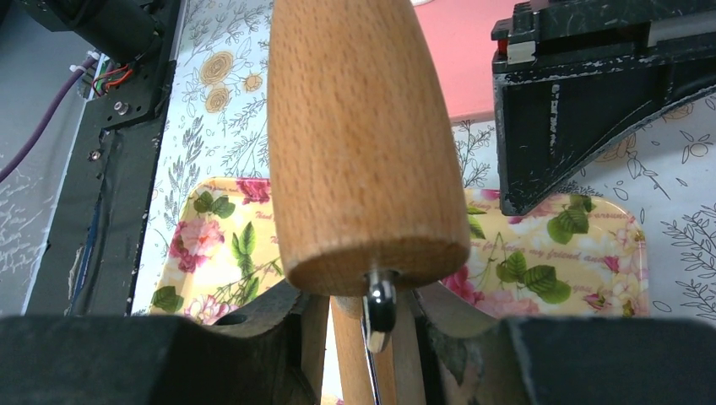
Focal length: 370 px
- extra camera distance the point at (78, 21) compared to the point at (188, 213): 4.6 cm
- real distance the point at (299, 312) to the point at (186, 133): 31.2 cm
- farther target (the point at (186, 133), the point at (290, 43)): The point at (186, 133)
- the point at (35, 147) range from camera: 41.9 cm
